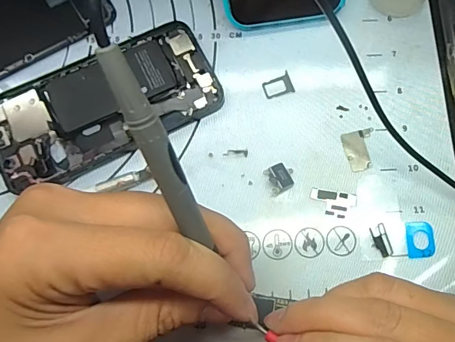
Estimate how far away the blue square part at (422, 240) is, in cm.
23.6
